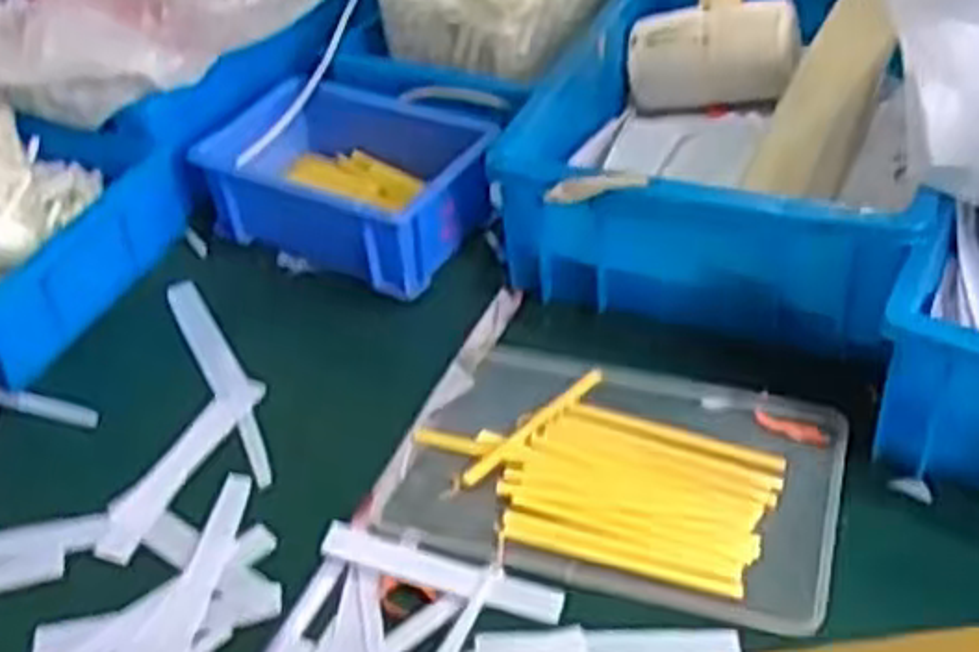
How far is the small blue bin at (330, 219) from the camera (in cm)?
65.3
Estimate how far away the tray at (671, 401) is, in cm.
52.0
